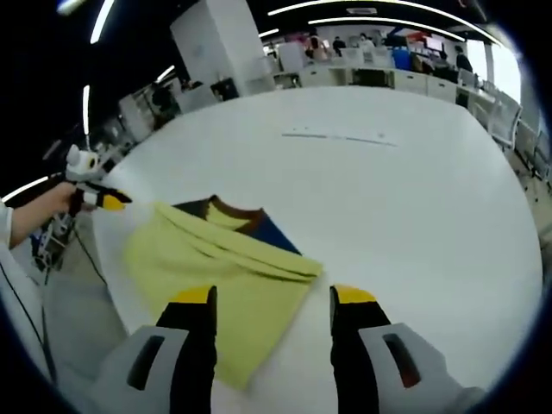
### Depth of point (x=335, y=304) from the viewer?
78mm.

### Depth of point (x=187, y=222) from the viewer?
309mm.

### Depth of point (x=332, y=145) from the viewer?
374mm.

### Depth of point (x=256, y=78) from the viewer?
2262mm.

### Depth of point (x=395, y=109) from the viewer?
448mm.

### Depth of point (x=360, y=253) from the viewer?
198mm.

